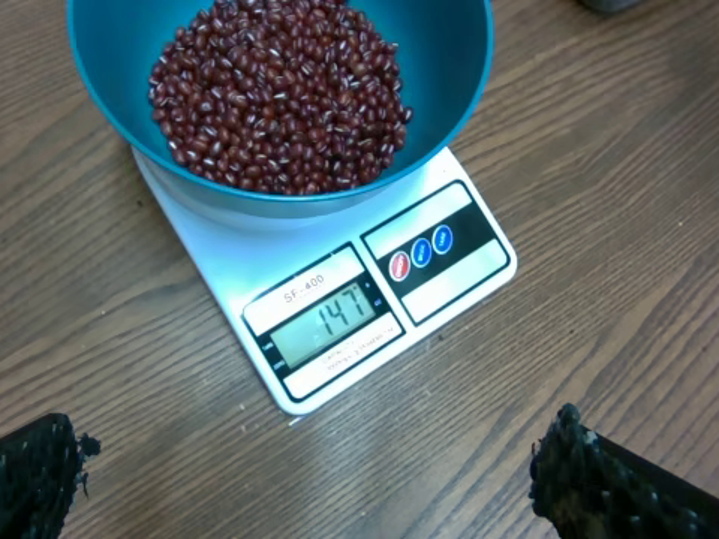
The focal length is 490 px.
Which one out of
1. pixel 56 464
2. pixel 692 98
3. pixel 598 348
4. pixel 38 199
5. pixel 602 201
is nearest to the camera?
pixel 56 464

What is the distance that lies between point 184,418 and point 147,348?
41 millimetres

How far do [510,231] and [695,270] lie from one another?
11.9 cm

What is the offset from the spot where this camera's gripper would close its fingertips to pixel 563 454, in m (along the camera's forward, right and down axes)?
(0.002, 0.048, 0.002)

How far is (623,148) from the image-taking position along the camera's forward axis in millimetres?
327

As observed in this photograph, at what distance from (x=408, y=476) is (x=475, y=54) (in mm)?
201

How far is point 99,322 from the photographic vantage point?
0.241 meters

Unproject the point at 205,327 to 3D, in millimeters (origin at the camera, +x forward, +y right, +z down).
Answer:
(250, -81, 30)

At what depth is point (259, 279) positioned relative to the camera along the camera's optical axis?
24.1cm

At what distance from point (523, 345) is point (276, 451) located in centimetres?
14.7

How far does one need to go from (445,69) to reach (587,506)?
191 mm

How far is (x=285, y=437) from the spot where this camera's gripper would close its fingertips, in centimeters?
16.0

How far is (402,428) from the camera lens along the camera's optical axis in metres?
0.256

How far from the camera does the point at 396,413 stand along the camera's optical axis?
0.842 ft

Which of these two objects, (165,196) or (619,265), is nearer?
(165,196)

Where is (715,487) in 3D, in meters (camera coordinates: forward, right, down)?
(0.278, 0.192, 0.118)

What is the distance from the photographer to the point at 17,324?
0.765 feet

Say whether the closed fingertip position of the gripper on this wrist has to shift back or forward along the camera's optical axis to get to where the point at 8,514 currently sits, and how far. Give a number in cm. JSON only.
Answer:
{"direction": "back", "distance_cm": 2.3}

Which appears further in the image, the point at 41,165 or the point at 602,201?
the point at 602,201

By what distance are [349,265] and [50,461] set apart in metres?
0.181

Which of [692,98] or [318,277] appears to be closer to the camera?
[318,277]

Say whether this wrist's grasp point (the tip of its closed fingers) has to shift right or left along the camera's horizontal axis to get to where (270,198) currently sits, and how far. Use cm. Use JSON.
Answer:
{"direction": "left", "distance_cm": 2.2}

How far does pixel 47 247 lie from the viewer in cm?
24.5

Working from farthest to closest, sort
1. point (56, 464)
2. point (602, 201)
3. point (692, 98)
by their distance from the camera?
point (692, 98)
point (602, 201)
point (56, 464)

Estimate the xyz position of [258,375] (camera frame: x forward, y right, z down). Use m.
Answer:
(0.249, -0.053, 0.055)

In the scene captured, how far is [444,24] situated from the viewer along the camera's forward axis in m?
0.226

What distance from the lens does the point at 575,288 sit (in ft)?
0.966
